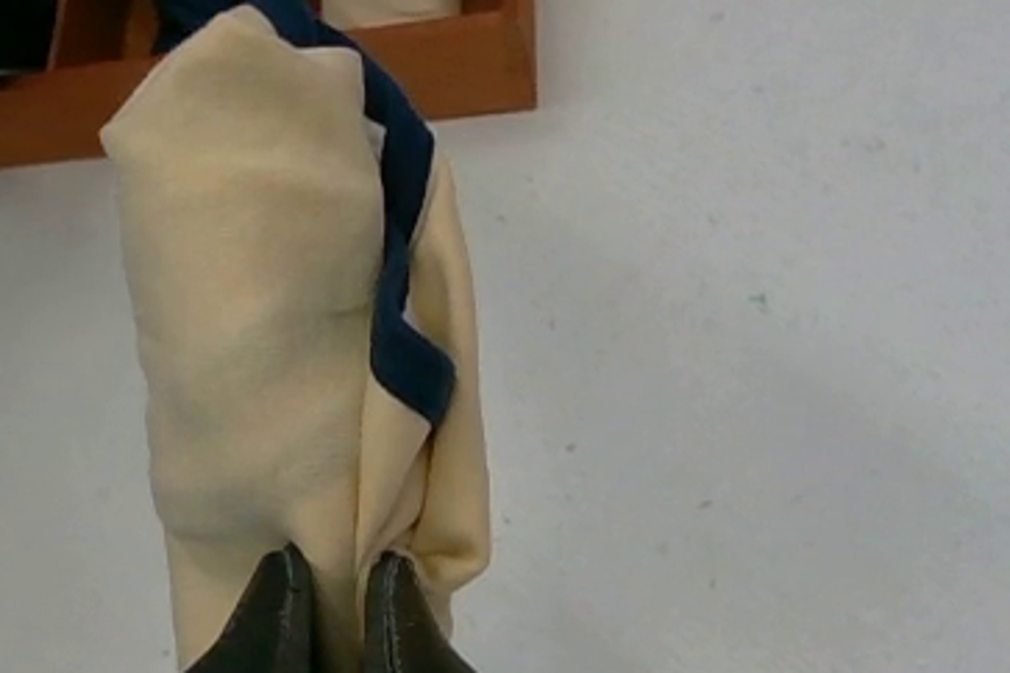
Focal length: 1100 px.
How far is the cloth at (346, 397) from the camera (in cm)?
15.0
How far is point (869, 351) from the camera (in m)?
0.334
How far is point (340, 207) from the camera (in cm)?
14.0
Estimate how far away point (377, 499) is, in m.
0.136
